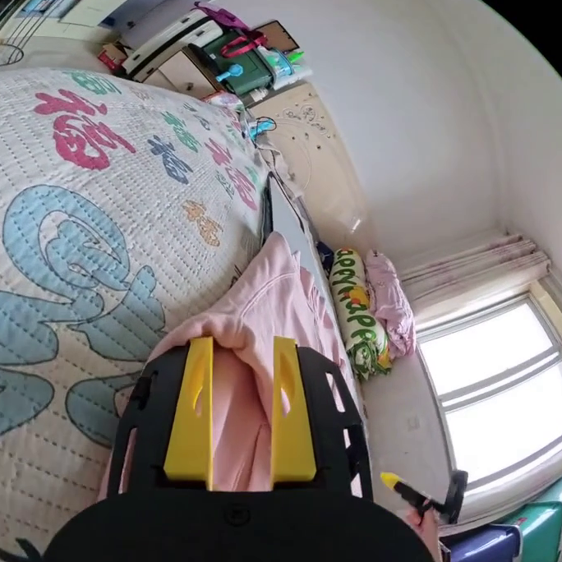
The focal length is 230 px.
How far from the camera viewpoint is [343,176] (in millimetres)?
2284

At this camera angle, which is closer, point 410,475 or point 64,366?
point 64,366

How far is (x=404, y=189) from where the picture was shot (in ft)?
7.558

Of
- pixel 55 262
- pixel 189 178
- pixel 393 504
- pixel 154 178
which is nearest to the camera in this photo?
pixel 55 262

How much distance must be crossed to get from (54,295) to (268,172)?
153.1cm

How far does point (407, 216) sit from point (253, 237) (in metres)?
2.590

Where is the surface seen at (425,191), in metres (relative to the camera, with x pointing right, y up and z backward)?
(1.590, 1.053, -2.266)

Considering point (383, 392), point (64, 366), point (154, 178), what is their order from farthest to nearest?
1. point (383, 392)
2. point (154, 178)
3. point (64, 366)

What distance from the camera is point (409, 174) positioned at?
2.197m

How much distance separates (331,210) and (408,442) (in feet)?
7.541

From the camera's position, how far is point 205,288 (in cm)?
25.7

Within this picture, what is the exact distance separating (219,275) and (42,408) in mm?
250

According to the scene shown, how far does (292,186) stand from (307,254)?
37.61 inches

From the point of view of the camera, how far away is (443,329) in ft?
7.357

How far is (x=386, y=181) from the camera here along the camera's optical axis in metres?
2.295

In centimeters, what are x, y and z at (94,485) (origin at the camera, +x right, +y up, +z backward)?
(-9.8, -10.4, -6.1)

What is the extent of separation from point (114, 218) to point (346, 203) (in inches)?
100.39

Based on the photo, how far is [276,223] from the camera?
78.3 centimetres

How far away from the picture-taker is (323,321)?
0.741 m

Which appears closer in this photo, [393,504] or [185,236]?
[185,236]

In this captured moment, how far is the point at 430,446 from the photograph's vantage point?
130.3cm

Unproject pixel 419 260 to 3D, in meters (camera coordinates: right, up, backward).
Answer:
(1.713, 0.319, -2.659)

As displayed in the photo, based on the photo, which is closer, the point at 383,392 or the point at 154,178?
the point at 154,178
